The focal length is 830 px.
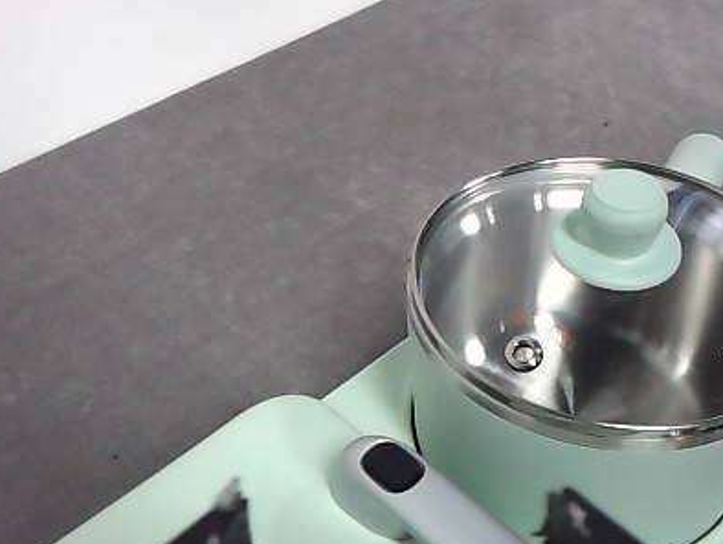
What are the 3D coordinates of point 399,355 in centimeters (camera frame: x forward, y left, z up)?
(42.2, -1.9, -4.3)

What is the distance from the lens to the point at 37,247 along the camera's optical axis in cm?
58.5

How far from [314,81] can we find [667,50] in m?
0.32

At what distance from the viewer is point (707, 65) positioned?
2.380ft

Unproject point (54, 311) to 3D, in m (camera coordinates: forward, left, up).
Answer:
(0.537, 0.193, -0.025)

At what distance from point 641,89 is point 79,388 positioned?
503mm

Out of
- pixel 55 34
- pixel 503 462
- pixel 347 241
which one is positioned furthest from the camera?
pixel 55 34

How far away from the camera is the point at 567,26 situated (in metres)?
0.79

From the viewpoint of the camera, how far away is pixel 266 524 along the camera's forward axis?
12.63 inches

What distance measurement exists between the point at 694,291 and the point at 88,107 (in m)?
0.50

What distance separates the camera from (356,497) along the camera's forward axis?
306 millimetres

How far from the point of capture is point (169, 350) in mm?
506

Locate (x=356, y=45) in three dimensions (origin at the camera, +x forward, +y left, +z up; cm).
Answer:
(77.3, 0.4, 20.6)

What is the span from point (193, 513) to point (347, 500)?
62mm

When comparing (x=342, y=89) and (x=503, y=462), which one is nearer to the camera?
(x=503, y=462)

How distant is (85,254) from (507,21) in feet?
1.48

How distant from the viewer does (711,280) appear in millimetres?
352

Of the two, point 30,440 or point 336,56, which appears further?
point 336,56

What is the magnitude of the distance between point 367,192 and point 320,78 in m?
0.17

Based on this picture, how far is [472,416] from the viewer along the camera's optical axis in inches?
11.94

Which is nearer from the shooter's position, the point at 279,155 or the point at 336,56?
the point at 279,155

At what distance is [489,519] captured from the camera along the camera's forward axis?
273mm

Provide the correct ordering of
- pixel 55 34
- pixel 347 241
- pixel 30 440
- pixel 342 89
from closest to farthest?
pixel 30 440 → pixel 347 241 → pixel 55 34 → pixel 342 89
